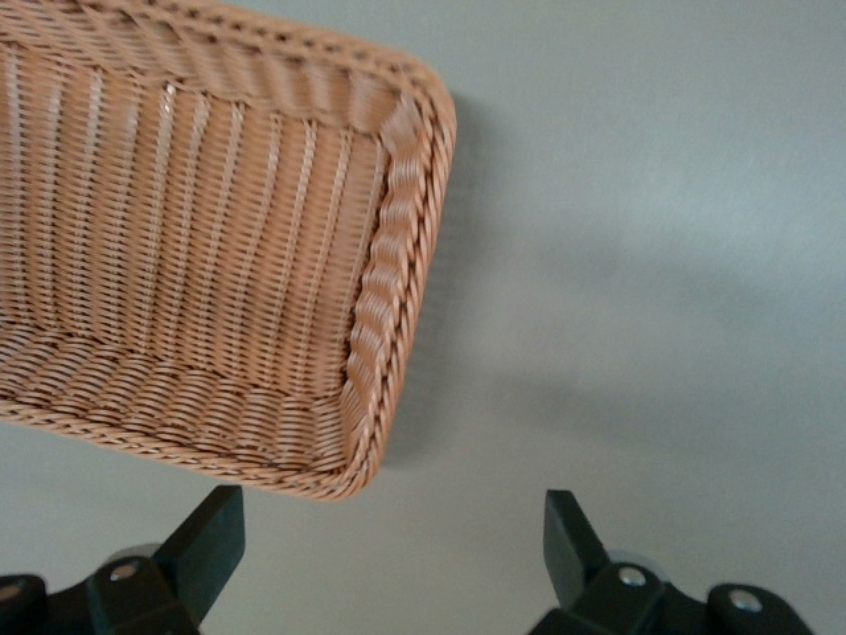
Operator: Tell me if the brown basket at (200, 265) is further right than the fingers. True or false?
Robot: false
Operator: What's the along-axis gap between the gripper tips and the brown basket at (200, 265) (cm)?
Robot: 16.8 centimetres
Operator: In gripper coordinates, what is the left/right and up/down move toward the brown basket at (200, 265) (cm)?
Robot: left by 13.4 centimetres / up by 8.5 centimetres
